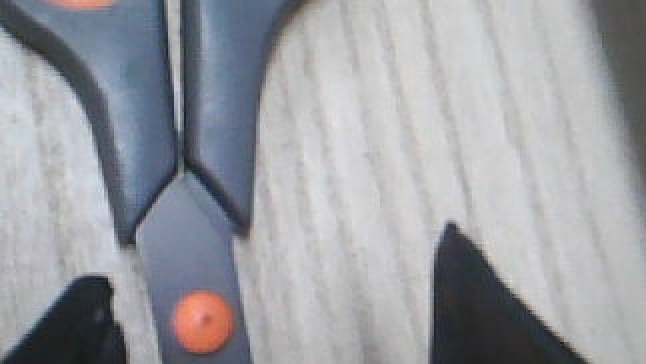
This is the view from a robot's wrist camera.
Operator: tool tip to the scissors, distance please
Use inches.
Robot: 2 inches.
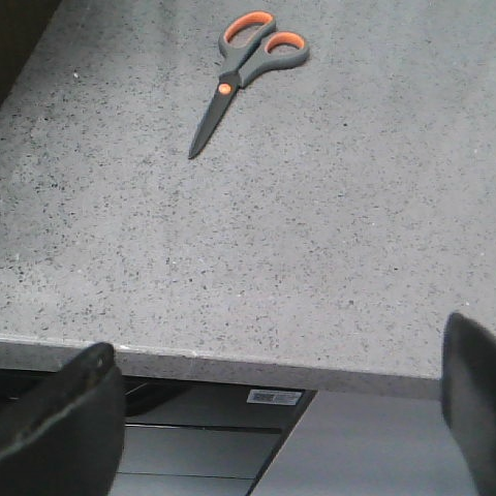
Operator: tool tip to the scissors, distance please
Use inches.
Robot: 15 inches.
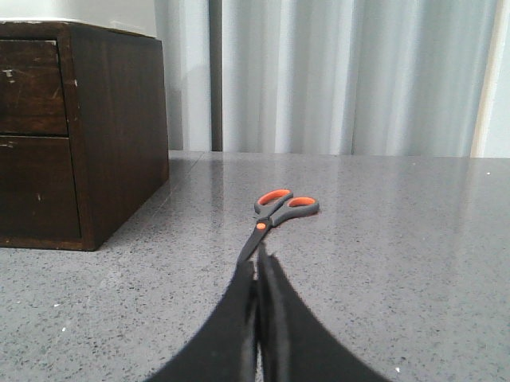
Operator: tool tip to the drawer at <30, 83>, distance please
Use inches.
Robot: 12 inches.
